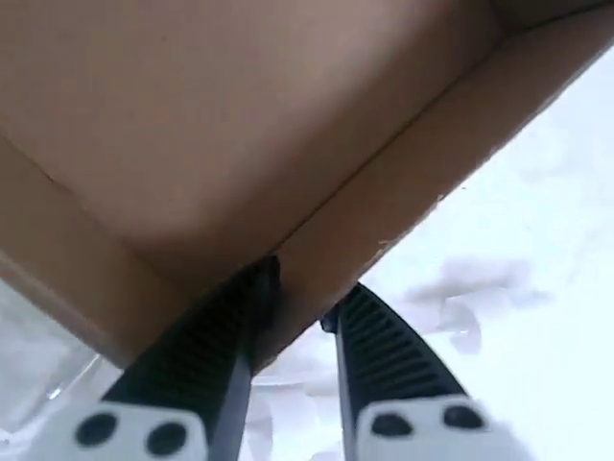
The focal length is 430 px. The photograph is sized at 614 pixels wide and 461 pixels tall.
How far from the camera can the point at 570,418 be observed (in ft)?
0.702

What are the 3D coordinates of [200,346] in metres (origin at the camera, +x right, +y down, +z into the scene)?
(-0.026, 0.026, 0.098)

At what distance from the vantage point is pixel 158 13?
138 mm

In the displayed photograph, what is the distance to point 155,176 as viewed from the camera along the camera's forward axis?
14.6 centimetres

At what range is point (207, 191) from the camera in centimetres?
15.2

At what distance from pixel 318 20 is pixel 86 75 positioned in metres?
0.078

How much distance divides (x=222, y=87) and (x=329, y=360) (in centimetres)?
11.1

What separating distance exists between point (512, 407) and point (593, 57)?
0.158 m

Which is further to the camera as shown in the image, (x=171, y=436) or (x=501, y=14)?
(x=501, y=14)

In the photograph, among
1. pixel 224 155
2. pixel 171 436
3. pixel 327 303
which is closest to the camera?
pixel 171 436

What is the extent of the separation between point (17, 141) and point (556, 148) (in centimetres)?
21.0

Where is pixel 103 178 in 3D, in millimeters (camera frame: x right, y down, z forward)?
(-70, -17, 142)

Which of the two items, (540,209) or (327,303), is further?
(540,209)

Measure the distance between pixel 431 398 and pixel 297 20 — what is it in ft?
0.418

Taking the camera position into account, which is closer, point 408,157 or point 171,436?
point 171,436

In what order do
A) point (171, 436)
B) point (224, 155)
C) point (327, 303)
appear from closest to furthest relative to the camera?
1. point (171, 436)
2. point (327, 303)
3. point (224, 155)

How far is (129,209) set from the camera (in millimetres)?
146

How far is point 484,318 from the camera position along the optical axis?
0.194m

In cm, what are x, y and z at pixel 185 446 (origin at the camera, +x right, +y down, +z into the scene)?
(-2.2, 3.6, 7.2)

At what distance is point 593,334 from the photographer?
0.210 metres

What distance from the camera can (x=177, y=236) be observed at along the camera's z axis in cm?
15.1

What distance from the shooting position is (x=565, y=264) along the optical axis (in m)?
0.201

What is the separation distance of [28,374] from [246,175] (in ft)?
0.334
